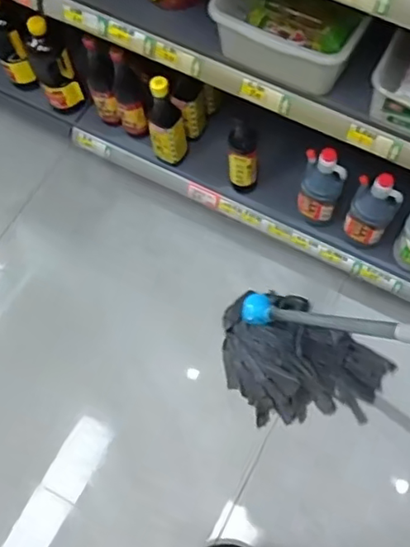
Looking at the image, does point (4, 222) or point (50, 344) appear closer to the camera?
point (50, 344)

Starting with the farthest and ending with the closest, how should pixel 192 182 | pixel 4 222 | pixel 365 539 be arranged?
pixel 4 222 → pixel 192 182 → pixel 365 539

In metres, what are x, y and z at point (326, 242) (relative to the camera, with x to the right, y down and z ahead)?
(0.258, -0.066, 1.202)

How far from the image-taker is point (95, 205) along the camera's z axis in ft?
4.45

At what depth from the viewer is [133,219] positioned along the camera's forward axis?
1.35 metres

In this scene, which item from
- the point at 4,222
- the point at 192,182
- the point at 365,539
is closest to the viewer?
the point at 365,539

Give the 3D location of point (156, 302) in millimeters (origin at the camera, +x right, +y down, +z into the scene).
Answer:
(-110, 66, 1342)

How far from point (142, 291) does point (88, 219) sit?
207mm

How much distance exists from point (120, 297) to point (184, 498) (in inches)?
18.05

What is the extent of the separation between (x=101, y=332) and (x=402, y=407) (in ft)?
2.26

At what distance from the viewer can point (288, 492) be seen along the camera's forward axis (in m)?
1.18

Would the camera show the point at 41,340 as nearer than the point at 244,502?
No

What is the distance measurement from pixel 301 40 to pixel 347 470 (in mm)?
850

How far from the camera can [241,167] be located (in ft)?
3.86

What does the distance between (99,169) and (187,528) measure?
866 mm

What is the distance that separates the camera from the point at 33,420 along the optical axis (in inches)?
50.53

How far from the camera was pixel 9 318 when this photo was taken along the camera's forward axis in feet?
4.39

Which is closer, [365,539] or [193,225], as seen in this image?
[365,539]

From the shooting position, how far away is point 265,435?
1220 millimetres

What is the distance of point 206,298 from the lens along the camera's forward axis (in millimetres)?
1352

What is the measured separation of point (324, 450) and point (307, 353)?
20.7 cm

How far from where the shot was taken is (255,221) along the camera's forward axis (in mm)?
1250

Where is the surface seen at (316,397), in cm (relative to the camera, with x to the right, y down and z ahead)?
(24.1, 26.9, 122.8)
